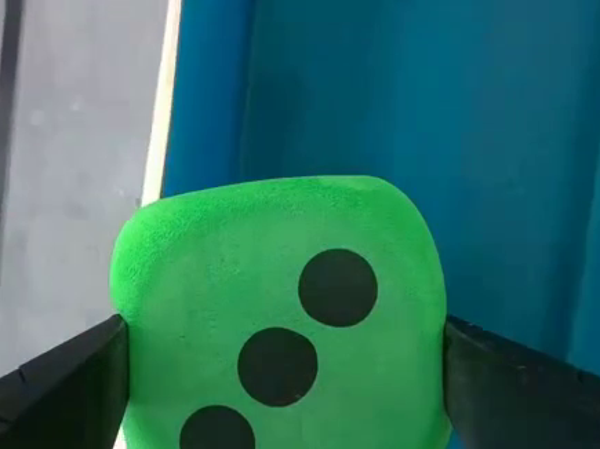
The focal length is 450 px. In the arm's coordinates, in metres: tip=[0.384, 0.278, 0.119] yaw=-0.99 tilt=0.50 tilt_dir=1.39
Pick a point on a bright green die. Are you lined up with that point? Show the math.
Bright green die: pixel (279, 354)
Spot straight below the gripper: (285, 329)
Gap right in the image ≈ 0.002 m
Gap up in the image ≈ -0.004 m
Image right, in the arm's axes = (cos(yaw), sin(yaw)) = (cos(-0.99), sin(-0.99)) = (0.549, -0.836)
Image up, in the arm's axes = (-sin(yaw), cos(yaw)) = (0.836, 0.549)
Move = gap right · image right + gap up · image up = 0.002 · (0.549, -0.836) + (-0.004) · (0.836, 0.549) = (-0.002, -0.004) m
New position = tip + move = (0.384, 0.278) + (-0.002, -0.004) = (0.382, 0.274) m
Distance to move = √((-0.002)² + (-0.004)²) = 0.004 m
Lined up (within 0.02 m)? 0.004 < 0.02, so yes
